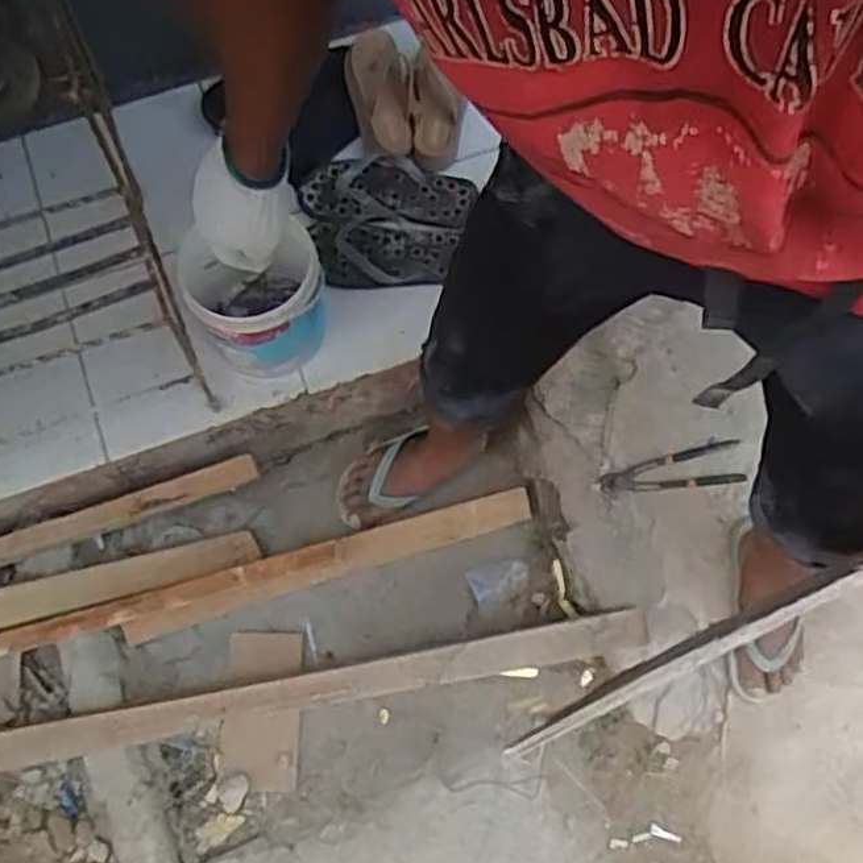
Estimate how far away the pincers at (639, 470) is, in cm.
126.5
